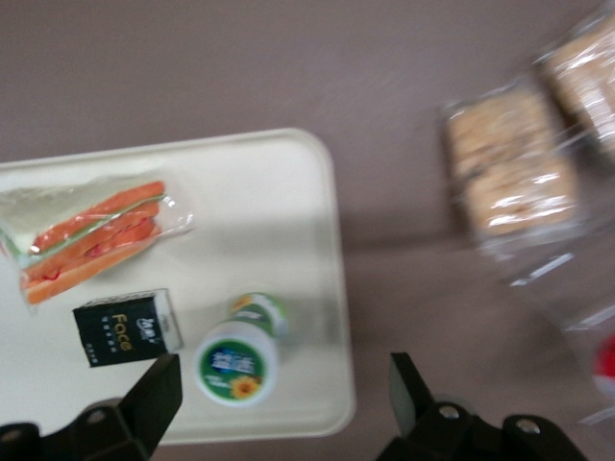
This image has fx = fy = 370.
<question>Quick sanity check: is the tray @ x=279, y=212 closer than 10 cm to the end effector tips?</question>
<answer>No.</answer>
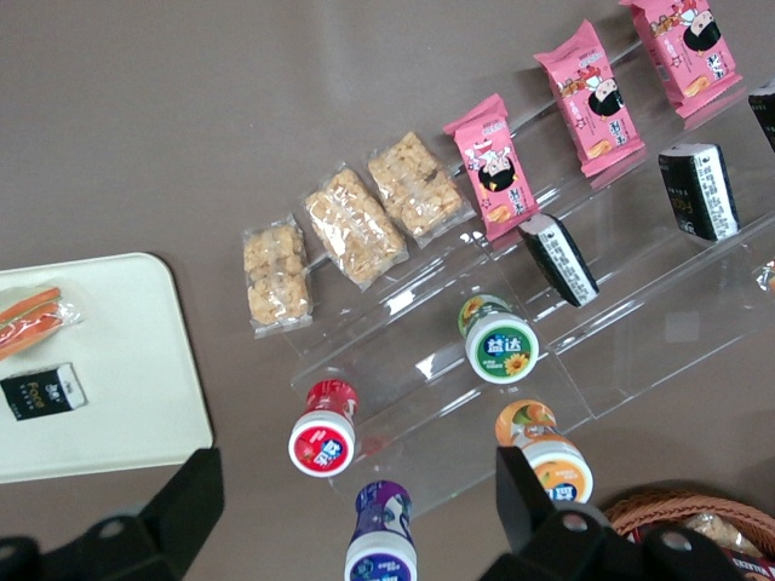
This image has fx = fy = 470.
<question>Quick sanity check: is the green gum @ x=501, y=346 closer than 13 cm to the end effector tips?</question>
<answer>No.</answer>
